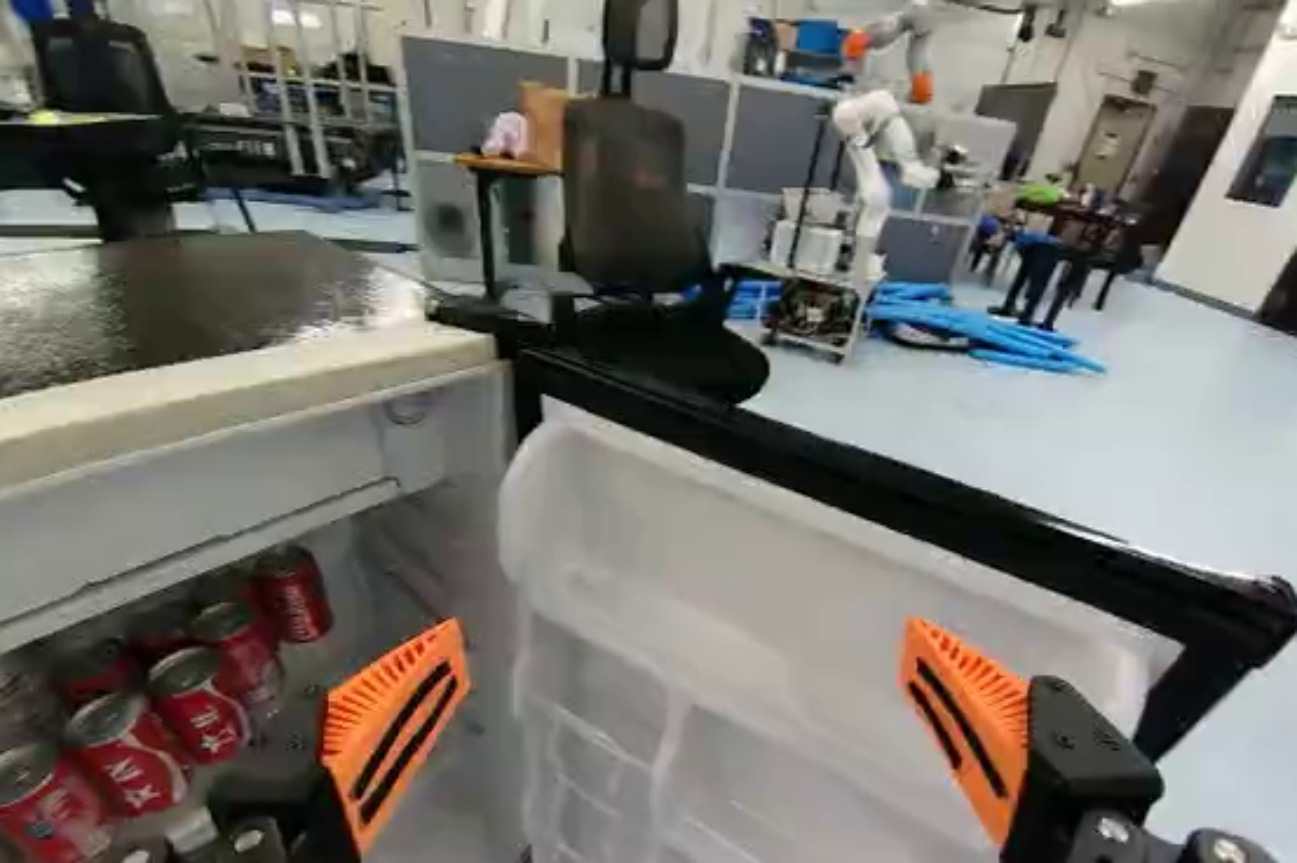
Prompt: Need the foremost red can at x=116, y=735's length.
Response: approx. 4.4 in

